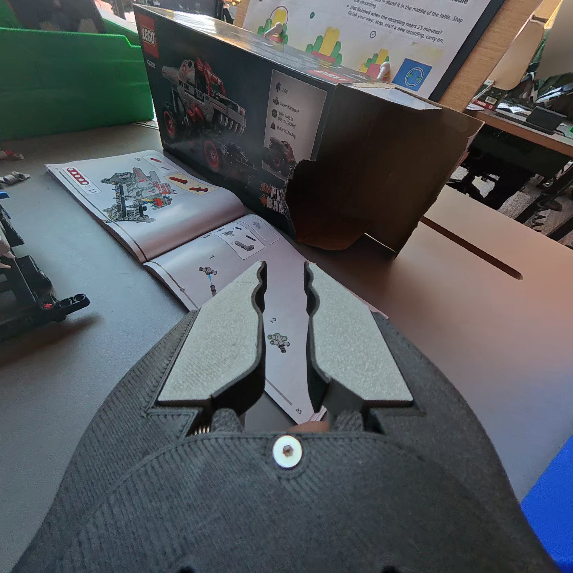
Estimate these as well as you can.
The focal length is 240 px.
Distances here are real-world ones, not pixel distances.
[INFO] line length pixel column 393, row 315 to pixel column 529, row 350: 136 millimetres
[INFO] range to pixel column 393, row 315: 230 millimetres
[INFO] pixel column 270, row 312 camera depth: 206 millimetres
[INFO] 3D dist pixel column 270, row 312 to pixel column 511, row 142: 1591 millimetres
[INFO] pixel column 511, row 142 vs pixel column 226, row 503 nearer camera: pixel column 226, row 503
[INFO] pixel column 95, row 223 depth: 238 millimetres
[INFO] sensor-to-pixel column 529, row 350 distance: 231 millimetres
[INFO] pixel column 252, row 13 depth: 328 millimetres
